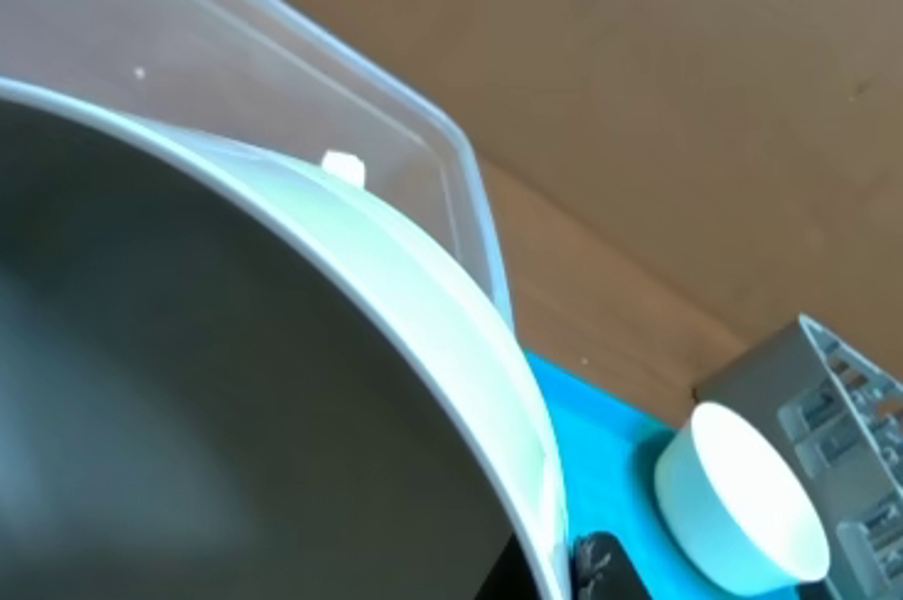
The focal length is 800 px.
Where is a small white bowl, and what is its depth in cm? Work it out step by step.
Position in the image: (719, 527)
Endpoints: (682, 432), (789, 585)
Apparent size = √((789 - 682)² + (585 - 432)²) = 187 px
Actual size ≈ 10.0 cm
Depth = focal length × actual size / apparent size = 800 × 10.0 / 187 = 42.8 cm
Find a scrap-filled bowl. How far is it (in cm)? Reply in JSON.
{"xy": [166, 453], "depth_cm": 13.6}
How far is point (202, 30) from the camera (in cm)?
31.8
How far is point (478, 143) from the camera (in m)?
0.658
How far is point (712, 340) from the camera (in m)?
0.750
